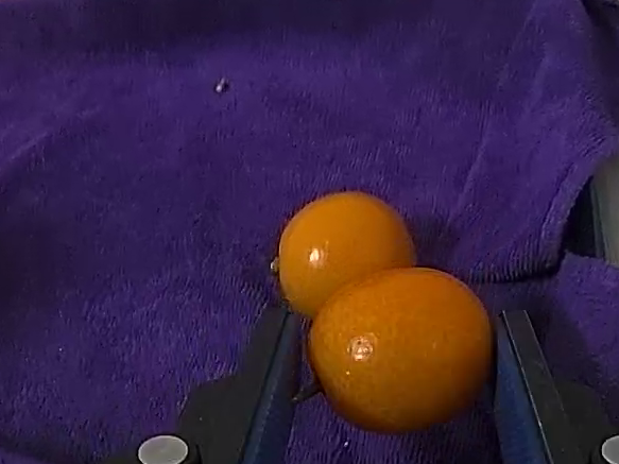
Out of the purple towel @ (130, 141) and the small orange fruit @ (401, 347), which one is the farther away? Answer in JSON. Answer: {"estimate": "purple towel"}
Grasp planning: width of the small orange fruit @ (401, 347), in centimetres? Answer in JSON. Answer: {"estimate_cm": 3.1}
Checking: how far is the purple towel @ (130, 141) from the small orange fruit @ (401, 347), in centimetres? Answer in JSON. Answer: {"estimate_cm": 16.3}
